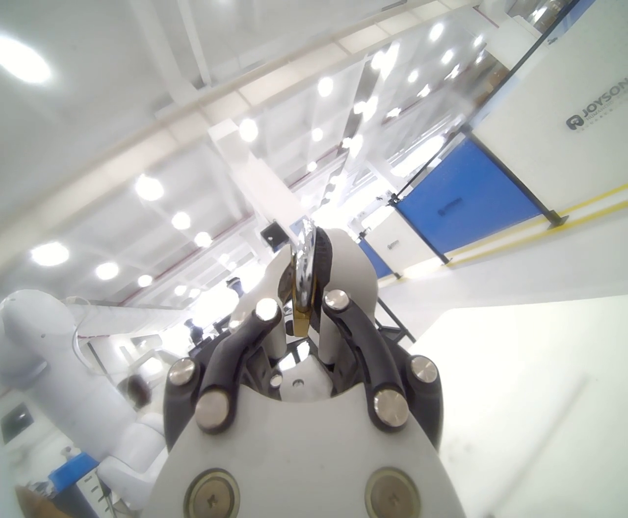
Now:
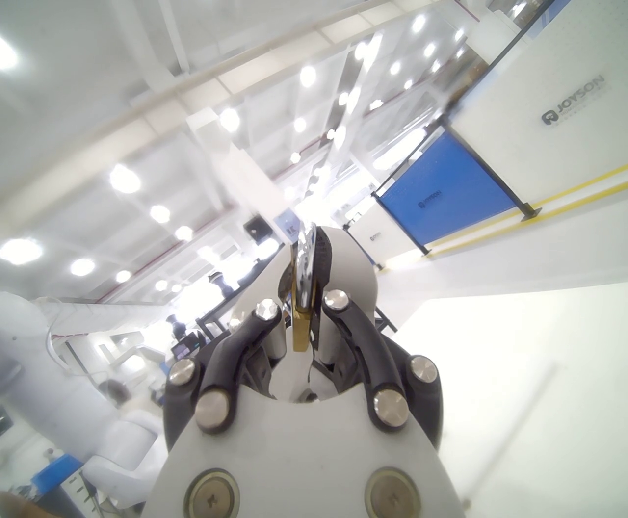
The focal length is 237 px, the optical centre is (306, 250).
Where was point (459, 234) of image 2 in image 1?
[481, 243]
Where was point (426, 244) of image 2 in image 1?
[446, 253]
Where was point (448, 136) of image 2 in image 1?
[468, 142]
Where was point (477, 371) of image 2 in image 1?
[501, 384]
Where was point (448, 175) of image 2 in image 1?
[469, 182]
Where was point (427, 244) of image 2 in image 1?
[447, 252]
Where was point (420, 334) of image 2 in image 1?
[439, 345]
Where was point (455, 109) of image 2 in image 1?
[475, 116]
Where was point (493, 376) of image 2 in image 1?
[519, 390]
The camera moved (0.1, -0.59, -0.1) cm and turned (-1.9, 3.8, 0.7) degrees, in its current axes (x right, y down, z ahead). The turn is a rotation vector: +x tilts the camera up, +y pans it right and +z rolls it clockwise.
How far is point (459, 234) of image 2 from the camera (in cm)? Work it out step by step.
In image 1: (481, 243)
Lens distortion: too large to triangulate
Depth ≈ 275.5 cm
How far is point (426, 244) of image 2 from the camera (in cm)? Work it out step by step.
In image 1: (446, 253)
Lens distortion: small
Without the rotation = (446, 253) rotated by (1.9, -3.8, -0.7) degrees = (426, 244)
Parallax in x = 426 − 426 = 0 px, too small to triangulate
Depth ≈ 335.0 cm
